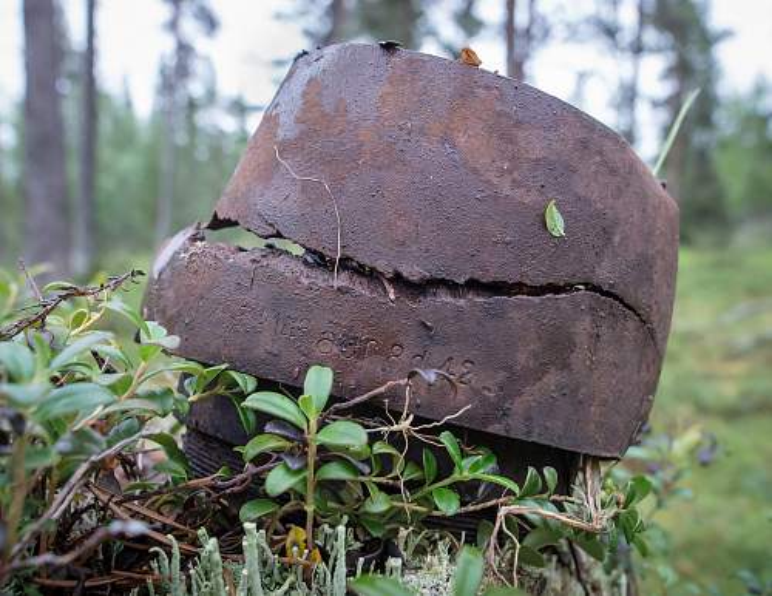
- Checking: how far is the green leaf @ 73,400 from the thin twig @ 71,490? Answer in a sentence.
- In the real scene, the green leaf @ 73,400 and the thin twig @ 71,490 are separated by 2.4 centimeters, point to point.
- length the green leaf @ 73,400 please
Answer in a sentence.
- The overall length of the green leaf @ 73,400 works out to 1.6 centimeters.
